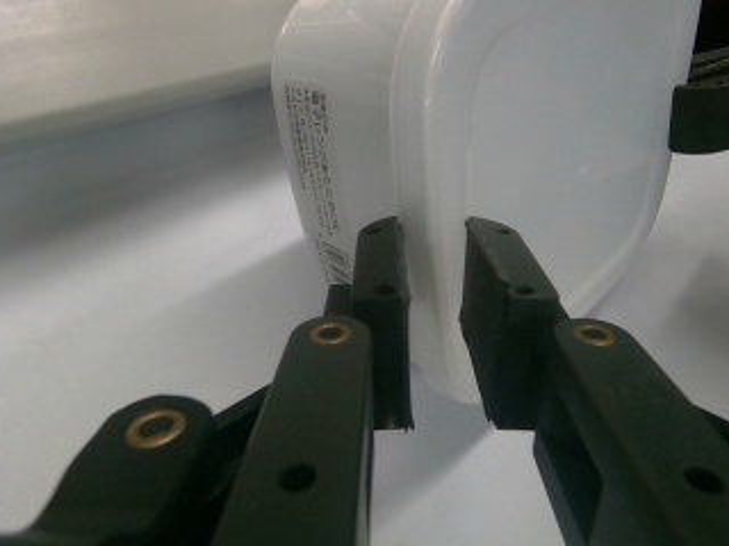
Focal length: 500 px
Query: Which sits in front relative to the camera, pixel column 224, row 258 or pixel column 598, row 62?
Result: Should be pixel column 598, row 62.
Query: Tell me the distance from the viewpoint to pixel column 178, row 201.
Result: 189mm or so.
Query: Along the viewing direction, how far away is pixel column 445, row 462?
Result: The camera is 165mm from pixel column 445, row 462.
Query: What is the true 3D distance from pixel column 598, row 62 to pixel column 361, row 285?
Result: Approximately 117mm.
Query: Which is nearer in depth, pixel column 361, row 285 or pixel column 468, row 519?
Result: Pixel column 361, row 285 is nearer.
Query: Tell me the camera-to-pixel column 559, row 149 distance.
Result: Close to 153mm.
